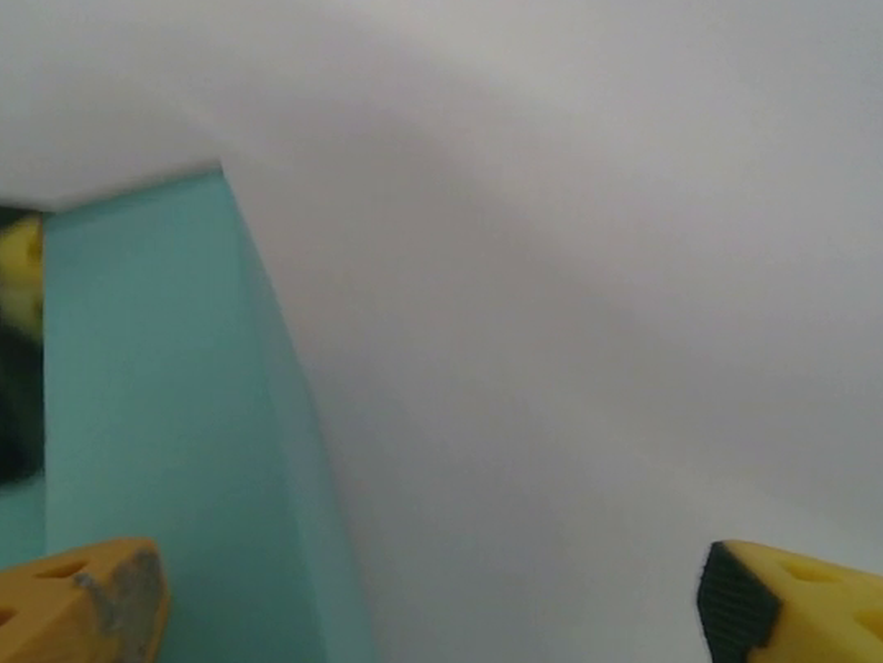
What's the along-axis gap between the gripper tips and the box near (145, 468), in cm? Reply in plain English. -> To be level with the box near (145, 468), the gripper must still advance 1.7 cm.
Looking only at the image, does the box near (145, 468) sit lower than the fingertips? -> No.
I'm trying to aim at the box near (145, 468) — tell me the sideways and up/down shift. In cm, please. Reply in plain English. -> The lateral and vertical move bringing the gripper in line with the box near (145, 468) is 4.8 cm left and 0.7 cm up.
